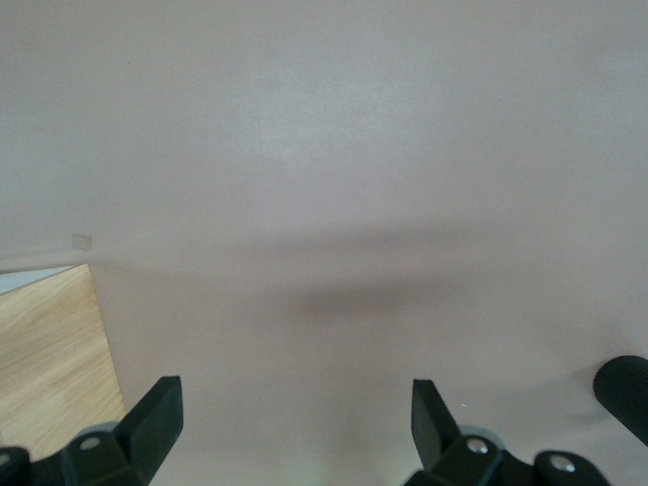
the point at (13,340) camera distance (mm): 439
front-most of the point at (267,452), the point at (482,113): point at (482,113)
estimated depth of the point at (221,73) (mm): 514
the point at (221,73) to the point at (13,340) dist (mm): 405
the point at (625,112) camera depth (mm): 512
range to the point at (114,85) (mm): 521
depth of the point at (8,288) (mm): 457
